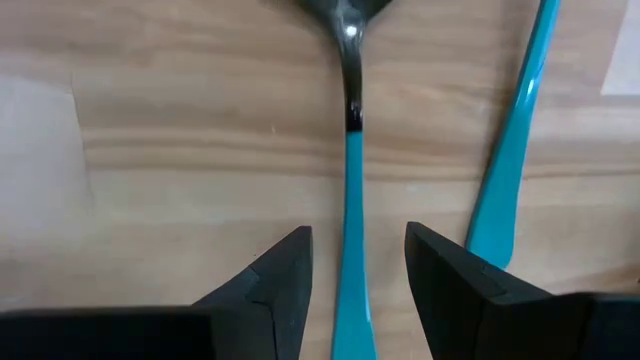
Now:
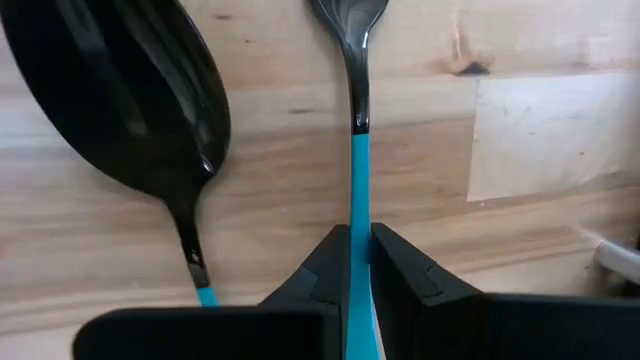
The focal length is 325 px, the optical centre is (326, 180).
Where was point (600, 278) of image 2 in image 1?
out of view
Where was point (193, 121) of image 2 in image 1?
out of view
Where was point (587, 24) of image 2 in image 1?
out of view
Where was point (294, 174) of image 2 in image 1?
[457, 24]
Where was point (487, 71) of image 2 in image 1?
out of view
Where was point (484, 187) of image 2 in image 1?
[618, 81]
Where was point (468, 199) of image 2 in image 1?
[601, 92]
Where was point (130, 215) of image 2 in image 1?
[286, 41]
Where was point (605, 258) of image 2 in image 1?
out of view
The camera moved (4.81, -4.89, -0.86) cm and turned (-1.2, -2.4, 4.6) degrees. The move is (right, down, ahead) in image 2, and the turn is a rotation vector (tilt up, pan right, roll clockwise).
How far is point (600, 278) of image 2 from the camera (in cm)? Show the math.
In image 1: out of view, so can't triangulate
Depth by eye ≈ 14.5 cm
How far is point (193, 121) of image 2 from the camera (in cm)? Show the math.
In image 1: out of view, so can't triangulate
Depth by eye ≈ 8.6 cm
